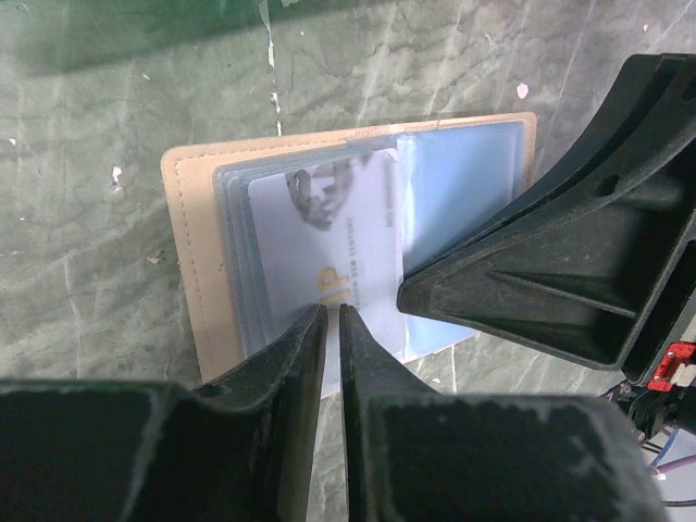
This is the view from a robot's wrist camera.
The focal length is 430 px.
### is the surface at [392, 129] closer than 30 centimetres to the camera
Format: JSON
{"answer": true}

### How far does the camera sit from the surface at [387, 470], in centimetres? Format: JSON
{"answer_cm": 3.9}

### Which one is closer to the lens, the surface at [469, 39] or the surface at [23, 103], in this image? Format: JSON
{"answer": "surface at [23, 103]"}

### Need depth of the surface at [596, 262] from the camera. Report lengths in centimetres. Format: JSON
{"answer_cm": 14.6}

